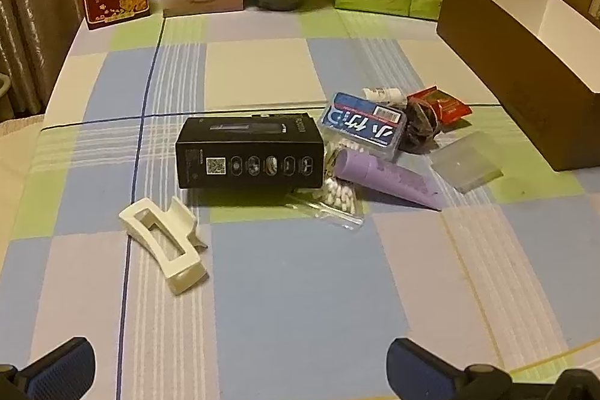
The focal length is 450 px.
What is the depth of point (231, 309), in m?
0.34
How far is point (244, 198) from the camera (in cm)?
41.8
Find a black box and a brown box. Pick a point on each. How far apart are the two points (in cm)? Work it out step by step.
Black box: pixel (261, 150), depth: about 37.5 cm
Brown box: pixel (585, 104), depth: about 36.5 cm
Offset across the image: about 36.3 cm
Depth offset = 37.5 - 36.5 = 1.0 cm
Distance = sqrt(offset across the image^2 + depth offset^2) = sqrt(36.3^2 + 1.0^2) = 36.3 cm
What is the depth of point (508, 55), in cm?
48.4
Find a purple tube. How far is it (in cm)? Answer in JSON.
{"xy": [362, 169], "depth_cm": 38.9}
